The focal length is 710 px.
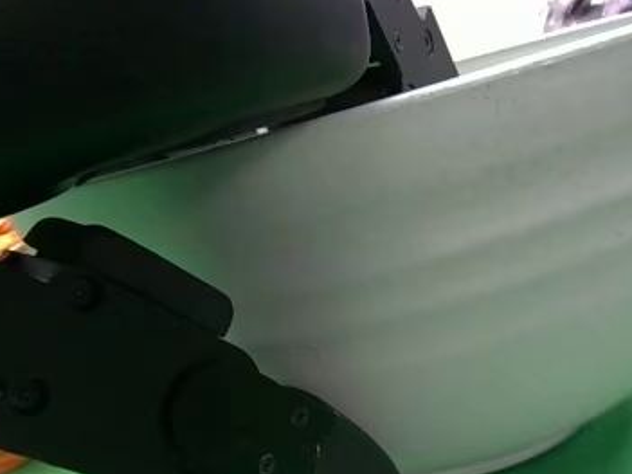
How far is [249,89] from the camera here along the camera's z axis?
8.8 cm

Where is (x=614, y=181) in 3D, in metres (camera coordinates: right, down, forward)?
(0.047, -0.009, 0.108)

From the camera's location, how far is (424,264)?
0.11 m

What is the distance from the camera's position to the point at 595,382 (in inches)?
5.12

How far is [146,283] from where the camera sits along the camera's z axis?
0.11 metres

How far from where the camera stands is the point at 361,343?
0.12 meters

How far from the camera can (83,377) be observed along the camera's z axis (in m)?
0.10

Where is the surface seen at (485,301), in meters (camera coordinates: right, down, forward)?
(0.027, 0.010, 0.112)

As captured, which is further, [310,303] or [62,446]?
[310,303]

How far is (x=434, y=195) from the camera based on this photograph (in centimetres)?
10.5

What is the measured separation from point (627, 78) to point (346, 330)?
0.201ft

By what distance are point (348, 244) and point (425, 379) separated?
0.03m

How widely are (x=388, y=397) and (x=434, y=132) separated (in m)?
0.05

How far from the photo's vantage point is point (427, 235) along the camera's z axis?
0.347ft

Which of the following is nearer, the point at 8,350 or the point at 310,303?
the point at 8,350

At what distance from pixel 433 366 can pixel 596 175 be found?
42 mm

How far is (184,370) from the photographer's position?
4.22 inches

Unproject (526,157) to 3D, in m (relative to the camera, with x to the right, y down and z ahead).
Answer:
(0.032, -0.012, 0.105)

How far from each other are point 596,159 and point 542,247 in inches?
0.62

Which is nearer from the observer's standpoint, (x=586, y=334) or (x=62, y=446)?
(x=62, y=446)

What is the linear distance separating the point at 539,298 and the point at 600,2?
267.6 cm
